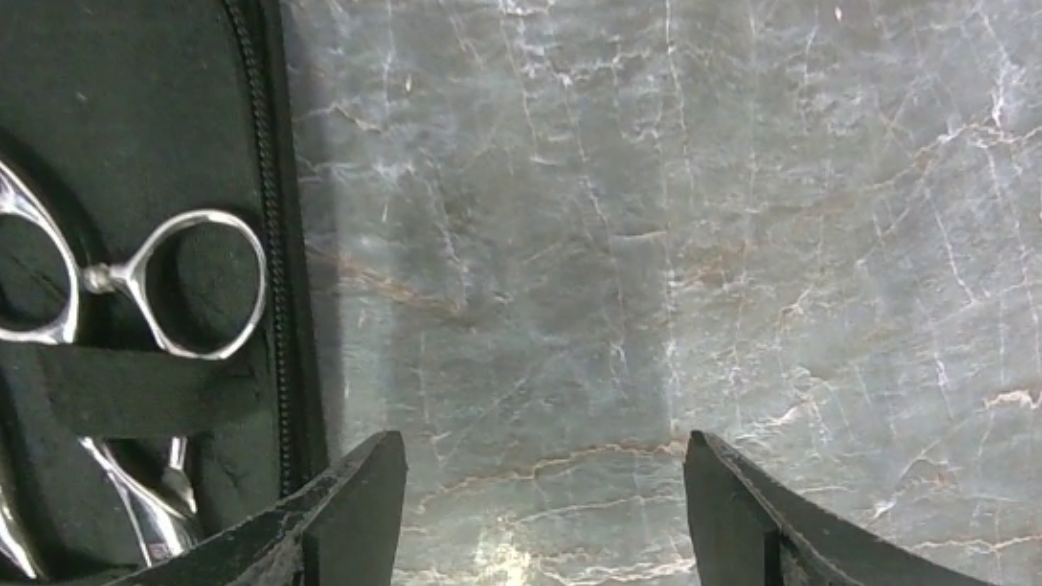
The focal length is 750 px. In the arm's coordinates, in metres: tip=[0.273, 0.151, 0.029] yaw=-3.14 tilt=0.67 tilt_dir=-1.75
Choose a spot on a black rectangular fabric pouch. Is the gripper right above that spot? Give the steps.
Black rectangular fabric pouch: pixel (113, 29)
Where the gripper would land: (534, 422)
Offset right in the image: about -0.077 m
Offset up in the image: about 0.080 m
Image right, in the arm's axes = (cos(yaw), sin(yaw)) = (cos(-3.14), sin(-3.14)) = (-1.000, -0.002)
Image up, in the arm's axes = (-sin(yaw), cos(yaw)) = (0.002, -1.000)
Move = offset right * image right + offset up * image up = -0.077 * (-1.000, -0.002) + 0.080 * (0.002, -1.000) = (0.077, -0.080) m
Goal = tip + move = (0.273, 0.151) + (0.077, -0.080) = (0.350, 0.071) m
Length of the move = sqrt(0.077^2 + (-0.080)^2) = 0.111 m
Lined up (within 0.02 m)? 0.111 >= 0.02, so no
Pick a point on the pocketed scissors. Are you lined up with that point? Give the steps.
Pocketed scissors: pixel (161, 508)
Where the gripper would land: (534, 422)
Offset right in the image: about -0.076 m
Offset up in the image: about -0.011 m
Image right, in the arm's axes = (cos(yaw), sin(yaw)) = (cos(-3.14), sin(-3.14)) = (-1.000, -0.002)
Image up, in the arm's axes = (-sin(yaw), cos(yaw)) = (0.002, -1.000)
Move = offset right * image right + offset up * image up = -0.076 * (-1.000, -0.002) + (-0.011) * (0.002, -1.000) = (0.076, 0.011) m
Goal = tip + move = (0.273, 0.151) + (0.076, 0.011) = (0.349, 0.162) m
Length of the move = sqrt(0.076^2 + 0.011^2) = 0.077 m
Lined up (within 0.02 m)? 0.077 >= 0.02, so no
